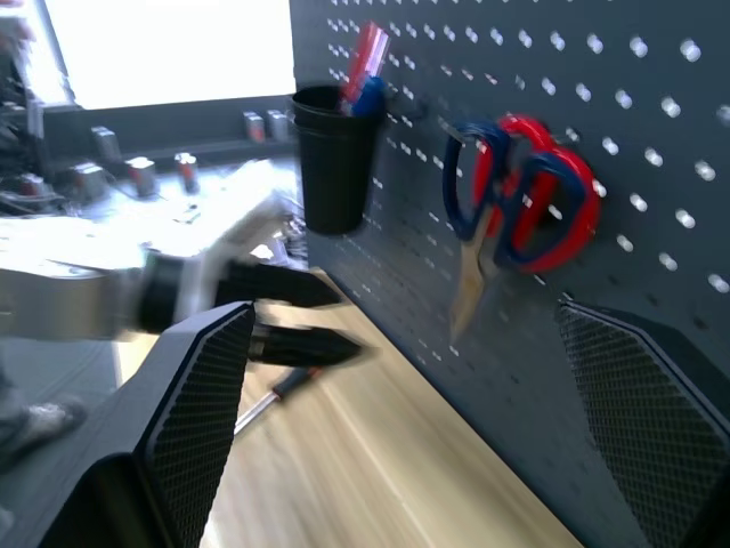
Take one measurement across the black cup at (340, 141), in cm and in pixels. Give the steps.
Real size ≈ 12.6 cm
Endpoints: (336, 85), (349, 232)
Size in the image = √((349 − 336)² + (232 − 85)²) = 148 px
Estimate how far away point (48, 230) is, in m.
0.243
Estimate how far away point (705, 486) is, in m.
0.062
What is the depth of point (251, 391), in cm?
46.8
